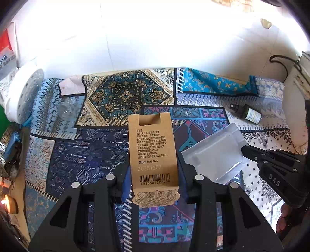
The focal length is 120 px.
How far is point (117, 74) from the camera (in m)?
0.246
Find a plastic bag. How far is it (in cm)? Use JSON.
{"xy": [214, 153], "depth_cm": 13.5}
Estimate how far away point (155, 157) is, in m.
0.092
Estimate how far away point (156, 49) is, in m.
0.221
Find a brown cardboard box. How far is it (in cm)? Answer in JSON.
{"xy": [153, 155], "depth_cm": 9.2}
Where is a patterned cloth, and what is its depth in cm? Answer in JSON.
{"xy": [92, 155], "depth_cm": 20.0}
